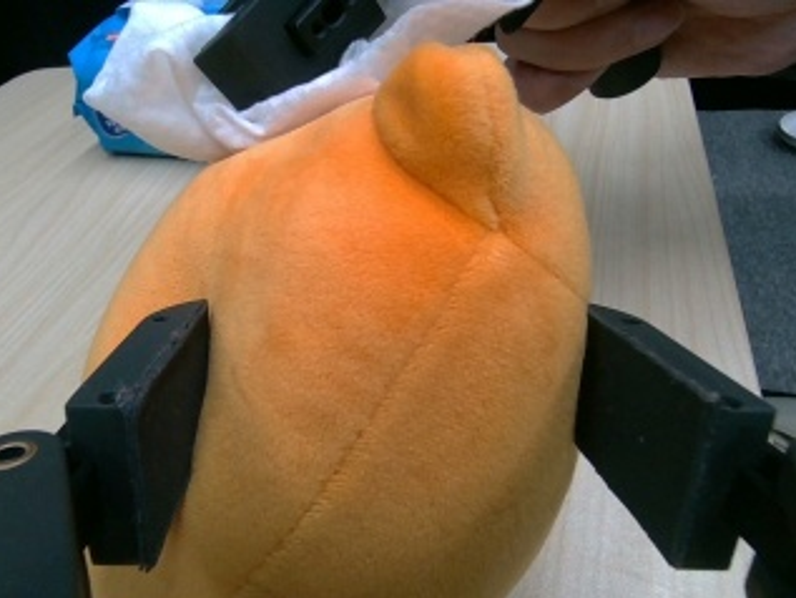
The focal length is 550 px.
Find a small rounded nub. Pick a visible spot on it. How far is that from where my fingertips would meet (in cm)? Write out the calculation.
Where the fingertips would meet: at (385, 338), depth ≈ 11.4 cm
Small rounded nub: at (448, 119), depth ≈ 7.2 cm
Ahead = object depth - fingertip depth = 7.2 - 11.4 = -4.2 cm
Right of the fingertips ≈ 0.5 cm
Down from the fingertips ≈ -3.2 cm
Total distance = sqrt(ahead^2 + right^2 + down^2) = sqrt((-4.2)^2 + 0.5^2 + (-3.2)^2) = 5.3 cm
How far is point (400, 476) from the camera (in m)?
0.07
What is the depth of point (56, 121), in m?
0.44
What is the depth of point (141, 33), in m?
0.12
